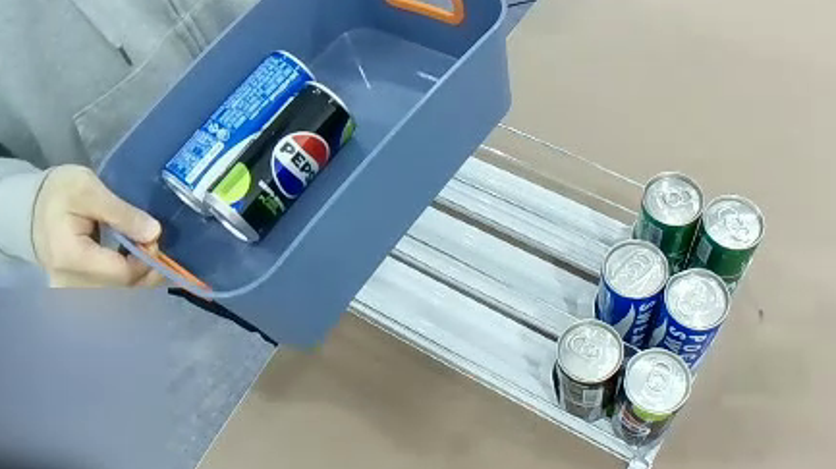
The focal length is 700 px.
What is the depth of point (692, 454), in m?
0.603
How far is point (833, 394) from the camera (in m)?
0.609
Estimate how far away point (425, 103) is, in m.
0.447
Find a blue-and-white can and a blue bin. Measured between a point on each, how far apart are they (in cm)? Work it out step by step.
Blue-and-white can: at (636, 265), depth ≈ 52.6 cm
Blue bin: at (404, 37), depth ≈ 58.1 cm
Gap across the image ≈ 28.0 cm
Depth gap = 58.1 − 52.6 = 5.5 cm
Distance = √(gap across the image² + depth gap²) = √(28.0² + 5.5²) = 28.5 cm
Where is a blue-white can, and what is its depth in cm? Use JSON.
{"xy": [215, 147], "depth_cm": 49.7}
